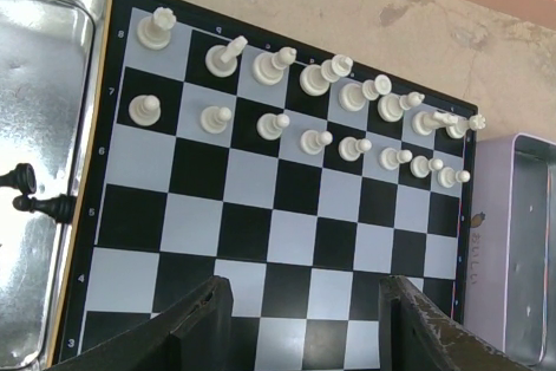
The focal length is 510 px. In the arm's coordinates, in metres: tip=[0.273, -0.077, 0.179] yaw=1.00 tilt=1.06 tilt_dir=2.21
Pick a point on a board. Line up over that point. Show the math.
Board: pixel (207, 203)
Spot straight below the gripper: (170, 276)
Offset right in the picture ≈ 0.015 m
Offset up in the picture ≈ 0.040 m
Picture right, in the arm's axes = (cos(yaw), sin(yaw)) = (cos(1.00), sin(1.00)) = (0.540, 0.841)
Picture up, in the arm's axes = (-sin(yaw), cos(yaw)) = (-0.841, 0.540)
Move = offset right * picture right + offset up * picture up = 0.015 * (0.540, 0.841) + 0.040 * (-0.841, 0.540) = (-0.026, 0.034) m
Goal = tip + move = (0.273, -0.077) + (-0.026, 0.034) = (0.247, -0.043) m
Distance to move = sqrt((-0.026)^2 + 0.034^2) = 0.043 m
Lined up before moving (within 0.02 m)? 0.043 >= 0.02, so no
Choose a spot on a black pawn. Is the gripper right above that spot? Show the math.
Black pawn: pixel (19, 179)
Spot straight below the gripper: (170, 276)
Offset right in the picture ≈ -0.077 m
Offset up in the picture ≈ 0.048 m
Picture right, in the arm's axes = (cos(yaw), sin(yaw)) = (cos(1.00), sin(1.00)) = (0.540, 0.841)
Picture up, in the arm's axes = (-sin(yaw), cos(yaw)) = (-0.841, 0.540)
Move = offset right * picture right + offset up * picture up = -0.077 * (0.540, 0.841) + 0.048 * (-0.841, 0.540) = (-0.082, -0.039) m
Goal = tip + move = (0.273, -0.077) + (-0.082, -0.039) = (0.191, -0.116) m
Distance to move = sqrt((-0.082)^2 + (-0.039)^2) = 0.091 m
Lined up (within 0.02 m)? 0.091 >= 0.02, so no
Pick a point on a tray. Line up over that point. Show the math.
Tray: pixel (530, 288)
Spot straight below the gripper: (170, 276)
Offset right in the picture ≈ 0.320 m
Offset up in the picture ≈ -0.015 m
Picture right, in the arm's axes = (cos(yaw), sin(yaw)) = (cos(1.00), sin(1.00)) = (0.540, 0.841)
Picture up, in the arm's axes = (-sin(yaw), cos(yaw)) = (-0.841, 0.540)
Move = offset right * picture right + offset up * picture up = 0.320 * (0.540, 0.841) + (-0.015) * (-0.841, 0.540) = (0.185, 0.261) m
Goal = tip + move = (0.273, -0.077) + (0.185, 0.261) = (0.458, 0.184) m
Distance to move = sqrt(0.185^2 + 0.261^2) = 0.320 m
Lined up before moving (within 0.02 m)? 0.320 >= 0.02, so no
